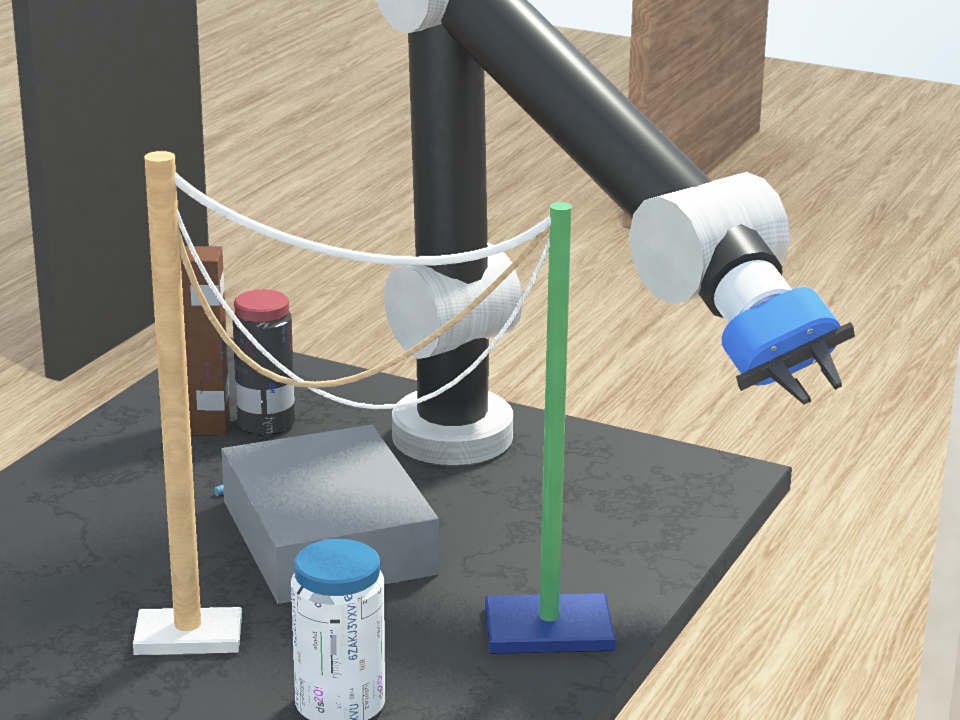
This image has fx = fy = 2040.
### Depth to the jar at (255, 390), please. In m, please. No need to be exact.
~2.1 metres

### how far past the box at (328, 503) is point (645, 706), depth-wise
In m, please. No need to be exact.
~1.3 metres

### 1 metre — is point (245, 394) closer than that to the camera? Write 1 for yes and 0 for no.
0

### How much distance separates the camera from point (522, 0) (m)? No need to be exact.
~1.9 metres

### please estimate depth for point (749, 323)
In m, please. No need to be exact.
~1.7 metres

### Camera distance of point (673, 242) (m)? No need to be exact.
~1.8 metres

